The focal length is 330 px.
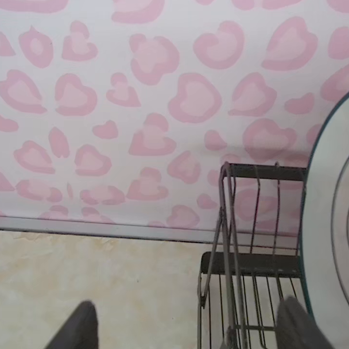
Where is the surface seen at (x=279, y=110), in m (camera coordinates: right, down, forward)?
(0.138, -0.080, 0.417)

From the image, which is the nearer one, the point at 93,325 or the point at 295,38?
the point at 93,325

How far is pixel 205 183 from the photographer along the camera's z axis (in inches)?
20.42

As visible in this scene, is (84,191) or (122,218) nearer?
(84,191)

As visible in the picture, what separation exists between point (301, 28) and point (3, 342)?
52.4 centimetres

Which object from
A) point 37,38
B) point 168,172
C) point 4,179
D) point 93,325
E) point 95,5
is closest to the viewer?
point 93,325

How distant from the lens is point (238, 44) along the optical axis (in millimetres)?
362

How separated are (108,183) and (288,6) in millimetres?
356

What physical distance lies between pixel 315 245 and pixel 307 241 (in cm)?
1.0

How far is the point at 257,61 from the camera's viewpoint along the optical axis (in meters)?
0.37

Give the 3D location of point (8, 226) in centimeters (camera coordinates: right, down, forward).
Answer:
(-28.5, 8.1, 58.5)

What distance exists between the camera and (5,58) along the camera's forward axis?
397mm

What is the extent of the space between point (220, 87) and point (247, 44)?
62 mm

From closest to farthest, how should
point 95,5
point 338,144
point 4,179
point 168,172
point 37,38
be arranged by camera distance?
point 338,144 → point 95,5 → point 37,38 → point 168,172 → point 4,179

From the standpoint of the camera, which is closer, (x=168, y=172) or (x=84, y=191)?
(x=168, y=172)

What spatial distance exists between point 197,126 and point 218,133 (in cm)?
3.1

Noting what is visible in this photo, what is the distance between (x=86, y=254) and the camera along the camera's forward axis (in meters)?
0.55

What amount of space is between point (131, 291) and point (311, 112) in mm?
351

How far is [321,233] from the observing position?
29.6 cm

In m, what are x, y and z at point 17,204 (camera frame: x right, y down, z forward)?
(-0.272, 0.047, 0.585)

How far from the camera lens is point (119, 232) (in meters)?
0.58

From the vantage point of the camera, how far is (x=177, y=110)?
0.43 metres

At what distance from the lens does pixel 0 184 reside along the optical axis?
55.2 centimetres
